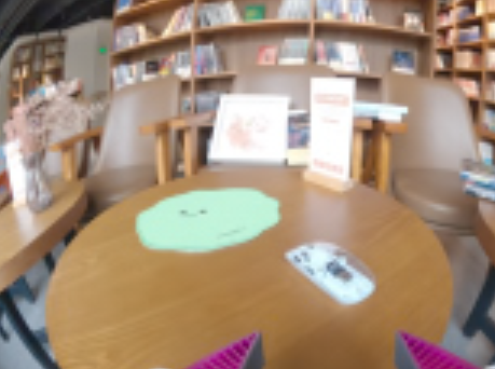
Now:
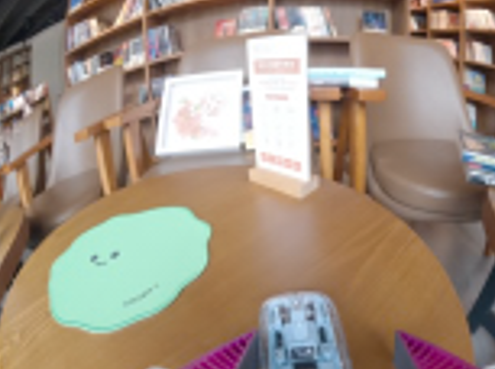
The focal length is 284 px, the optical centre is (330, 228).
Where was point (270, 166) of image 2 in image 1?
[319, 170]
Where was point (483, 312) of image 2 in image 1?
[480, 318]
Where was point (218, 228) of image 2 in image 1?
[285, 202]
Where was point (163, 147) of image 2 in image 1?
[216, 153]
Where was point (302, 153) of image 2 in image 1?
[345, 162]
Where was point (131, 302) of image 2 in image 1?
[222, 236]
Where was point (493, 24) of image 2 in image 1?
out of view
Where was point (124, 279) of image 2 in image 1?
[214, 224]
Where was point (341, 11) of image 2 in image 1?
[373, 48]
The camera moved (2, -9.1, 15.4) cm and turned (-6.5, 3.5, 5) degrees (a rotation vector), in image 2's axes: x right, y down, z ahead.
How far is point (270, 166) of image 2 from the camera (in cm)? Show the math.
Same point in image 1: (319, 170)
Lens distortion: small
Corrected for the turn = (319, 170) rotated by (6.5, -3.5, -5) degrees = (294, 137)
Disparity in y = 137 − 166 = -29 px
Pixels from centre = 137 − 228 = -91 px
Depth = (focal length × move down − pixels from centre × move ahead) / disparity = (284 × (-9.1) − (-91) × 15.4) / (-29) = (-2584.4 − (-1401.4)) / (-29) = -1183 / (-29) = 40.8 cm
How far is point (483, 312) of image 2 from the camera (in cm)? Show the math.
Same point in image 1: (480, 318)
Lens distortion: too large to triangulate
Depth by eye ≈ 70.4 cm
